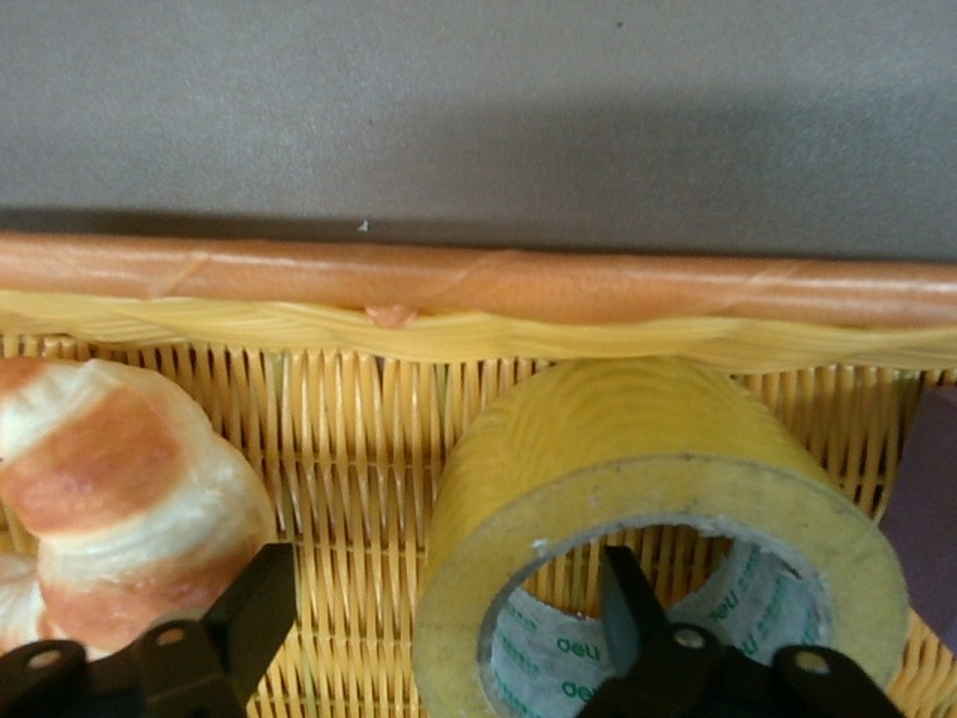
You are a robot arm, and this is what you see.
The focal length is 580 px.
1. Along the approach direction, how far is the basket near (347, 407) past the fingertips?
0.9 centimetres
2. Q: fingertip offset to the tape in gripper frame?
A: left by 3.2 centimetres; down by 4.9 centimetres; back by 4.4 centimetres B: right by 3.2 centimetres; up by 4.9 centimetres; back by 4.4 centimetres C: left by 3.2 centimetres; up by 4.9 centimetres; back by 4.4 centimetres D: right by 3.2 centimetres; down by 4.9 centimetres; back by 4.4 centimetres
B: right by 3.2 centimetres; up by 4.9 centimetres; back by 4.4 centimetres
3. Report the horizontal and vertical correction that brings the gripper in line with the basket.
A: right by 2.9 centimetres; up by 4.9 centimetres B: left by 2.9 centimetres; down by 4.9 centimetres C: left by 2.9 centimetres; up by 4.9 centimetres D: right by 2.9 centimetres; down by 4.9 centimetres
C: left by 2.9 centimetres; up by 4.9 centimetres
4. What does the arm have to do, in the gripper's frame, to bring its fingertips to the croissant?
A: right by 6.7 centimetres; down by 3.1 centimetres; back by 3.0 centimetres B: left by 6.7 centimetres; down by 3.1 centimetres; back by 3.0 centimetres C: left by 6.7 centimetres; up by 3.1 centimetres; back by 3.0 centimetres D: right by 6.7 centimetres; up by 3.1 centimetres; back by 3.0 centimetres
C: left by 6.7 centimetres; up by 3.1 centimetres; back by 3.0 centimetres
